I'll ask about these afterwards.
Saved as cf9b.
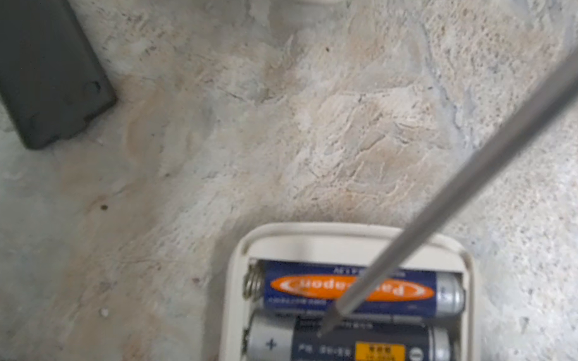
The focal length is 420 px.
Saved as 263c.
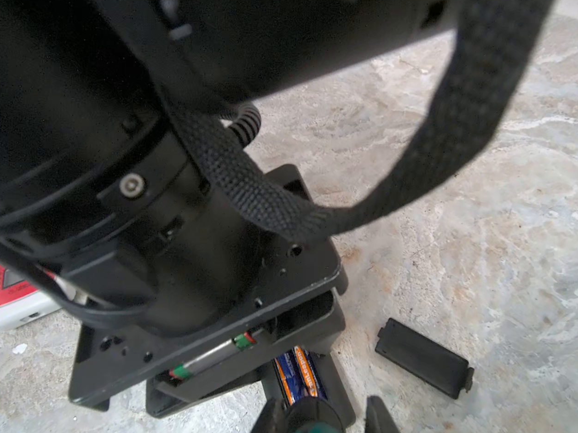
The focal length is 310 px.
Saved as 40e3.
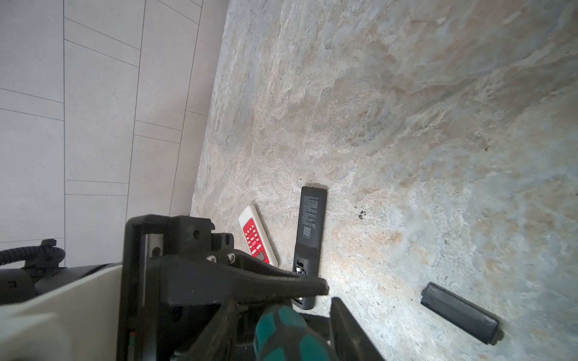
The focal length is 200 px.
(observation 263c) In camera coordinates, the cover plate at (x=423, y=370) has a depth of 0.18 metres.
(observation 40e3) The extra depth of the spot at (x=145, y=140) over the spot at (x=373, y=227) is 0.33 metres.
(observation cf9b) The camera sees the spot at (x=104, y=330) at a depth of 0.11 metres.
